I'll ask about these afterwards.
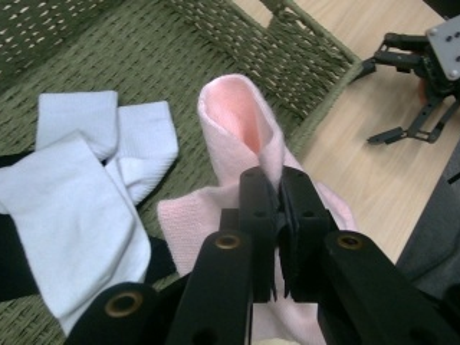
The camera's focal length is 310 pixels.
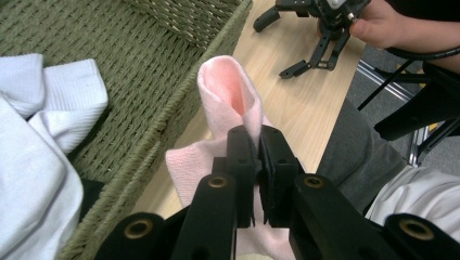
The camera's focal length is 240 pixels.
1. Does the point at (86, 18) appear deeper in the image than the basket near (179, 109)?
Yes
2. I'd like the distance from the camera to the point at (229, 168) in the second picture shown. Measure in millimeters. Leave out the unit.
79
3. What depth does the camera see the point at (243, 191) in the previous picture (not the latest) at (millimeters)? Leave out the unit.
94
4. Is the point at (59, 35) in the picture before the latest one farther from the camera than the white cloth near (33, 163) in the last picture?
Yes
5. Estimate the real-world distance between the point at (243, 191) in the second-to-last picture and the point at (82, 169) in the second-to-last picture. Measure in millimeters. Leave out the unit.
215
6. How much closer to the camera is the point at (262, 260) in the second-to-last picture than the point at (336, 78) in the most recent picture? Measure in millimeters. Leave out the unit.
287
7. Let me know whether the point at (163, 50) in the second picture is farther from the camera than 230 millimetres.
Yes
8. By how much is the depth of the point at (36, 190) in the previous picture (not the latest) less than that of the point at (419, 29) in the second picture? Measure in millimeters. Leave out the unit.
58
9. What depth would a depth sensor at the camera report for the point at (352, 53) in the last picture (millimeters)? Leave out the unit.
391
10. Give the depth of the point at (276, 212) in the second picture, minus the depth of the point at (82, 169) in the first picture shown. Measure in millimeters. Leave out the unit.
-184
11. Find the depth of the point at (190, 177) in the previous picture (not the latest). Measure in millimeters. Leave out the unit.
314
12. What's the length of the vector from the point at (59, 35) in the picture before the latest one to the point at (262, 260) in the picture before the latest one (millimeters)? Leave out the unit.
337
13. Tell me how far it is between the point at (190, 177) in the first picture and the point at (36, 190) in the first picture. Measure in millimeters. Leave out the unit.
131
